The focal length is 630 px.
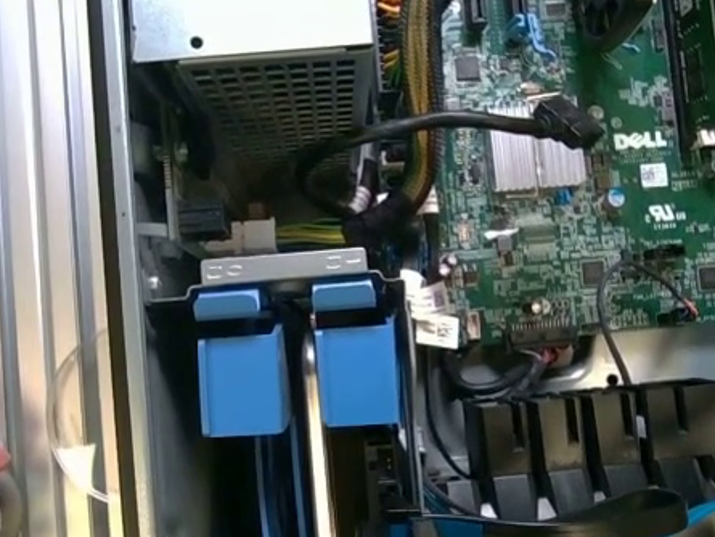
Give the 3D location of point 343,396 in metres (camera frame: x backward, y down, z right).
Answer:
(-0.166, 0.034, -0.004)

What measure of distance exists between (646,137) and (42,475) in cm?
35.0

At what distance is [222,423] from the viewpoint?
16.3 cm

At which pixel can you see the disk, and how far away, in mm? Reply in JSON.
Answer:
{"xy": [355, 368], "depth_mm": 167}

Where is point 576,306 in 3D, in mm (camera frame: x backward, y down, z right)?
(-309, 19, 107)

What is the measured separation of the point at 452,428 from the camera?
30.7 centimetres

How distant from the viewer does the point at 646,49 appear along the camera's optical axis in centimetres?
32.4

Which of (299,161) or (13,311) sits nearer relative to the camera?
(299,161)

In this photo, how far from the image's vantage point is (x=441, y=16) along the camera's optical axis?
241 mm

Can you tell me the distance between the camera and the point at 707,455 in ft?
0.75

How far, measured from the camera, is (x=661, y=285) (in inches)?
12.24

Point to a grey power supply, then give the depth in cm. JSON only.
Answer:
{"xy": [259, 7], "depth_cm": 16.7}

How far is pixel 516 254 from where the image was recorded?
0.31m

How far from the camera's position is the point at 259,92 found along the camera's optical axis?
0.19 metres

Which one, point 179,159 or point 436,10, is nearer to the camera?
point 179,159

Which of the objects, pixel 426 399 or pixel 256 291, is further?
pixel 426 399

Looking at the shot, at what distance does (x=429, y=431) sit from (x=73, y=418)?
0.599 ft

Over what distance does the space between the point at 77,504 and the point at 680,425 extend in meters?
0.28

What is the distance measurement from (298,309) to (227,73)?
0.07m
